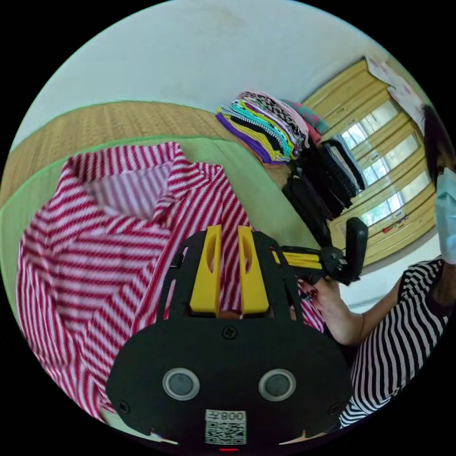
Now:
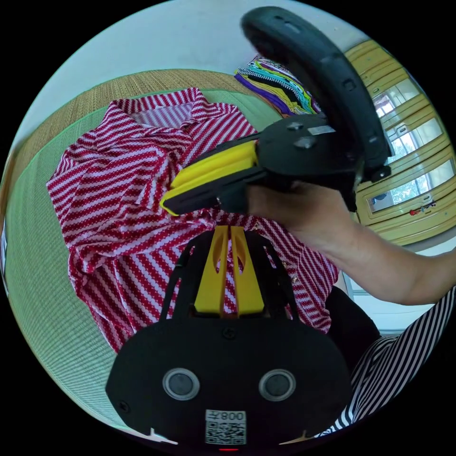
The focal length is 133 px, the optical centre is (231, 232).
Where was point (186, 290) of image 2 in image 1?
on the gripper
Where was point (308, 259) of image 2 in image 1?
hidden
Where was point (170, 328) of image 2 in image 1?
on the gripper
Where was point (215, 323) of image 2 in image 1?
on the gripper
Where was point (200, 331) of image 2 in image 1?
on the gripper
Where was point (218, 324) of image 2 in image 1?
on the gripper
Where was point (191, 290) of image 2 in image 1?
on the gripper
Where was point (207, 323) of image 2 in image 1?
on the gripper
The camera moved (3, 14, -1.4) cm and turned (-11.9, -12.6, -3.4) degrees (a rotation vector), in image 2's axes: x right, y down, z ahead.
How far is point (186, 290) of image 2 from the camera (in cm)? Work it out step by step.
In image 1: it moves with the camera, so can't triangulate
Depth by eye ≈ 6.9 cm
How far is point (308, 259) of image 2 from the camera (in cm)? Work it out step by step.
In image 1: hidden, so can't triangulate
Depth by eye ≈ 26.6 cm
